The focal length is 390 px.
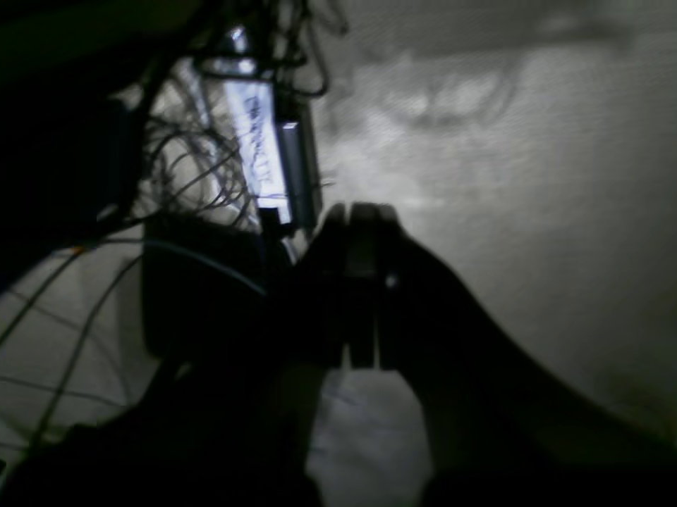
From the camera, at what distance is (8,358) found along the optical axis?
3.083 ft

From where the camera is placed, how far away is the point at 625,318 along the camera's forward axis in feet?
2.597

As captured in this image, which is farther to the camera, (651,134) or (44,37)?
(651,134)

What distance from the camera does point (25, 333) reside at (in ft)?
2.929

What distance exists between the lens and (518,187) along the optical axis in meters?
0.653

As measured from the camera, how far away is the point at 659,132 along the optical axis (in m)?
0.585

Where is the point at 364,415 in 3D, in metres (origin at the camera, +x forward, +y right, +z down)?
(0.976, 0.067, 0.410)

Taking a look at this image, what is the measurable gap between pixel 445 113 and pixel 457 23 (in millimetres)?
122

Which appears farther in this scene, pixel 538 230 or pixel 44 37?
pixel 538 230

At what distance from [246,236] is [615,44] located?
25.92 inches

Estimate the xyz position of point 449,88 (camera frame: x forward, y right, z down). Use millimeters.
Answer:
(580, 171, -253)

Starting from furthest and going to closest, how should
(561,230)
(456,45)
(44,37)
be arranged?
1. (561,230)
2. (456,45)
3. (44,37)

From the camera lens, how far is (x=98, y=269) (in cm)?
79.0

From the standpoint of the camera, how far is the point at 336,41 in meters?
0.557

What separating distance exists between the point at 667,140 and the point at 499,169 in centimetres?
27.3

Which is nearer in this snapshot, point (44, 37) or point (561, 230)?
point (44, 37)

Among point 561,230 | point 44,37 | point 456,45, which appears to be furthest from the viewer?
point 561,230

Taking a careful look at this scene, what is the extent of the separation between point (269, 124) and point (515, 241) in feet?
1.591

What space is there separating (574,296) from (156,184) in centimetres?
82.8

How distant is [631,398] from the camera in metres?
0.925

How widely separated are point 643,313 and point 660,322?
53 millimetres

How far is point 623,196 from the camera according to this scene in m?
0.646

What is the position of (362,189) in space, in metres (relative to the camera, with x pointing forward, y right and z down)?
(0.675, 0.043, -0.111)
